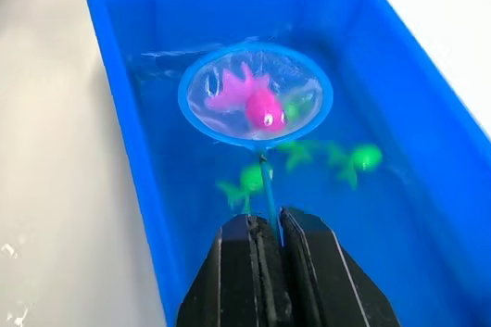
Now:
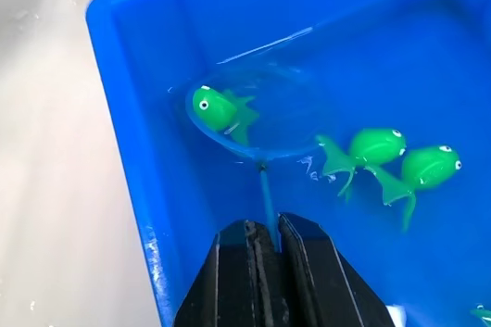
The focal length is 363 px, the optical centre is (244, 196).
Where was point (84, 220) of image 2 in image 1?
[52, 156]
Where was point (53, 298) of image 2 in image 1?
[22, 210]
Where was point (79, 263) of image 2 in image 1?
[47, 185]
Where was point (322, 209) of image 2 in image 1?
[236, 153]
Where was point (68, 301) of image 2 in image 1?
[36, 212]
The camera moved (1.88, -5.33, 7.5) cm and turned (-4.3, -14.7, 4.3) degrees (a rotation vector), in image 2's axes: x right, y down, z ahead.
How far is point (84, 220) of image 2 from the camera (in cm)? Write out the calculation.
Match in image 1: (52, 156)
Lens distortion: small
With the camera's turn undone = (52, 156) rotated by (4.3, 14.7, -4.3) degrees = (155, 143)
Shift in y = 143 - 220 = -77 px
Pixels from centre = 143 - 196 = -53 px
Depth = (focal length * move down - pixels from centre * move ahead) / shift = (363 * (-5.33) - (-53) * 7.5) / (-77) = (-1934.79 - (-397.5)) / (-77) = -1537.29 / (-77) = 20.0 cm
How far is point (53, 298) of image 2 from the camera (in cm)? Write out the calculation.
Match in image 1: (22, 210)
Lens distortion: small
With the camera's turn undone = (22, 210) rotated by (4.3, 14.7, -4.3) degrees = (135, 194)
Shift in y = 194 - 298 = -104 px
Pixels from centre = 194 - 196 = -2 px
Depth = (focal length * move down - pixels from centre * move ahead) / shift = (363 * (-5.33) - (-2) * 7.5) / (-104) = (-1934.79 - (-15)) / (-104) = -1919.79 / (-104) = 18.5 cm
